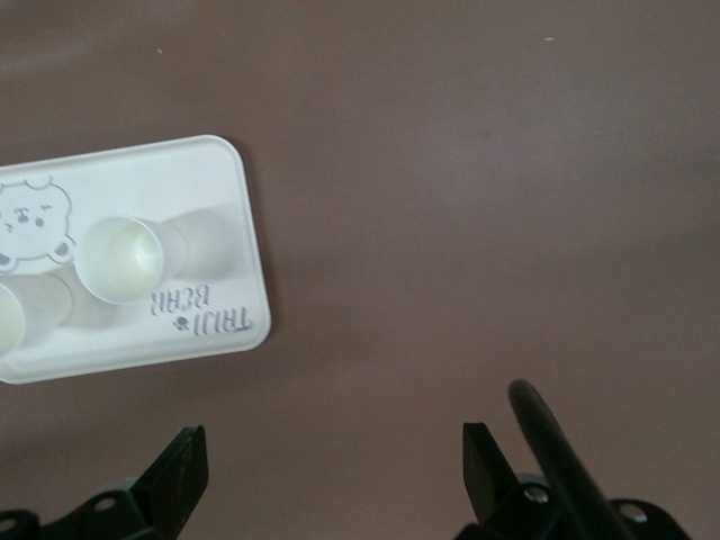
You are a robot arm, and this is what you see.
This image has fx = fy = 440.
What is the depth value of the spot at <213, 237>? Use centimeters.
45 cm
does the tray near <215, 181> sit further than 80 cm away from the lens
no
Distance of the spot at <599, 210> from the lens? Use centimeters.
45 cm
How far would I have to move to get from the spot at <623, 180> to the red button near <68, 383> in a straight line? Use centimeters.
I can't find the red button in this picture.
